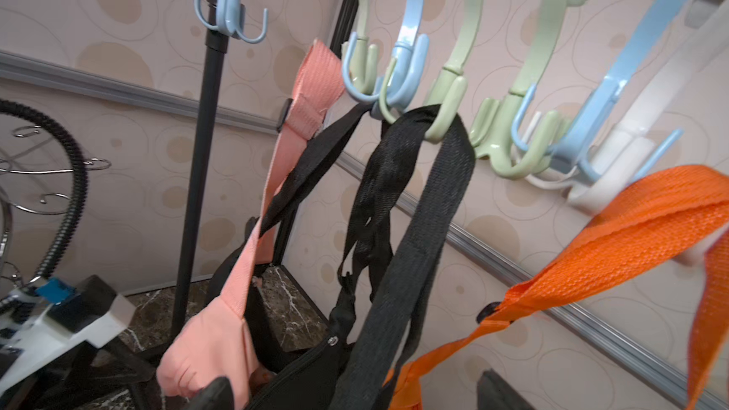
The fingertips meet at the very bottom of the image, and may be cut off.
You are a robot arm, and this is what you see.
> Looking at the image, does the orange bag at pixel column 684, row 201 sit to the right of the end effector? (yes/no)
yes
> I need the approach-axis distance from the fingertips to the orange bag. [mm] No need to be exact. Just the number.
49
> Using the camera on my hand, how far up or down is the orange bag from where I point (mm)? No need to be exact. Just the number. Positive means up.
44
